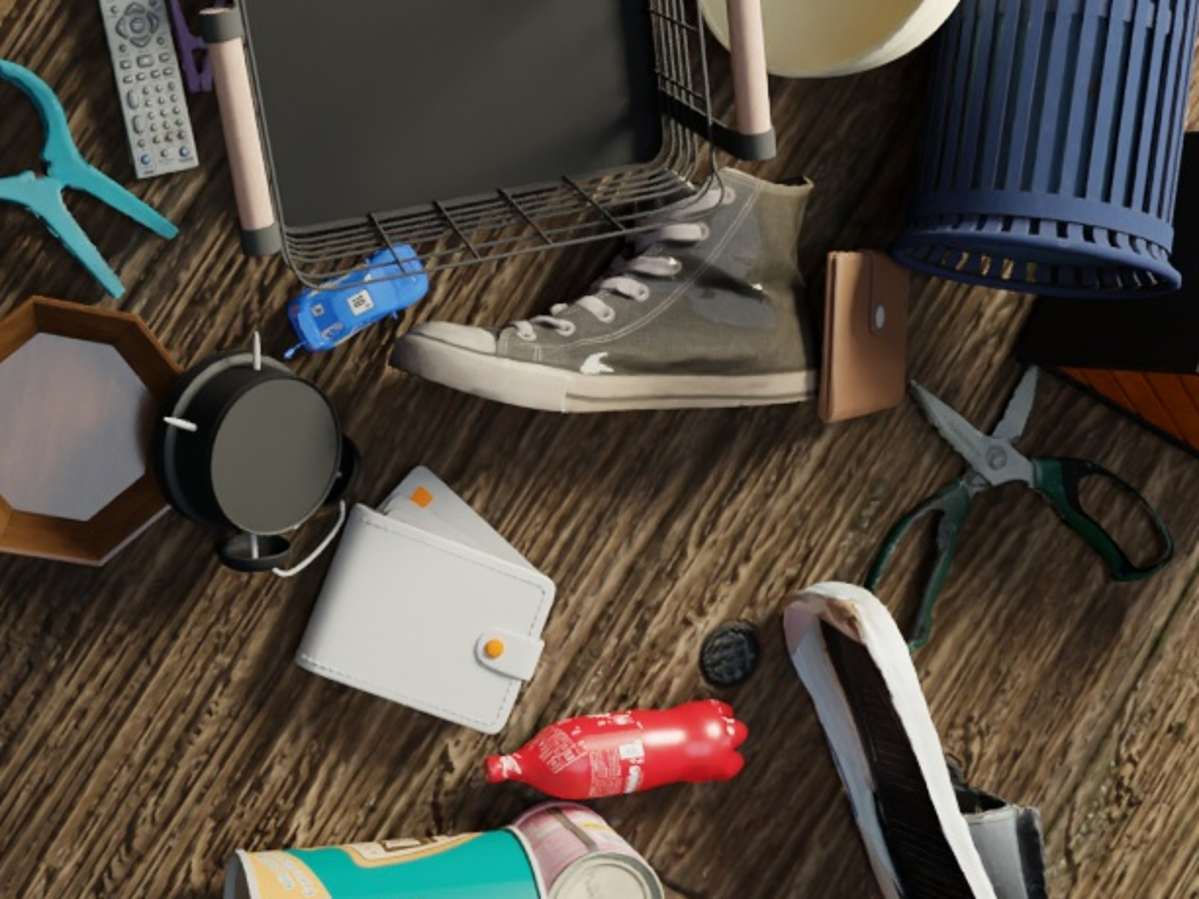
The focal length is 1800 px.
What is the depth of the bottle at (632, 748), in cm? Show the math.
Edges: (484, 772), (747, 735)
True size across the view ≈ 14.0 cm
Apparent size = sqrt((747 - 484)^2 + (772 - 735)^2) = 266 px
Depth = focal length * true size / apparent size = 1800 * 14.0 / 266 = 94.7 cm
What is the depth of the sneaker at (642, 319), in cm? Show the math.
Edges: (390, 357), (809, 343)
True size across the view ≈ 21.1 cm
Apparent size = sqrt((809 - 390)^2 + (357 - 343)^2) = 419 px
Depth = focal length * true size / apparent size = 1800 * 21.1 / 419 = 90.6 cm
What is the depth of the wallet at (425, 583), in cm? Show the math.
Edges: (430, 470), (351, 688)
True size across the view ≈ 11.9 cm
Apparent size = sqrt((430 - 351)^2 + (688 - 470)^2) = 232 px
Depth = focal length * true size / apparent size = 1800 * 11.9 / 232 = 92.3 cm
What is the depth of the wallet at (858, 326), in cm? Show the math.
Edges: (870, 250), (860, 417)
True size across the view ≈ 8.8 cm
Apparent size = sqrt((870 - 860)^2 + (417 - 250)^2) = 167 px
Depth = focal length * true size / apparent size = 1800 * 8.8 / 167 = 94.9 cm
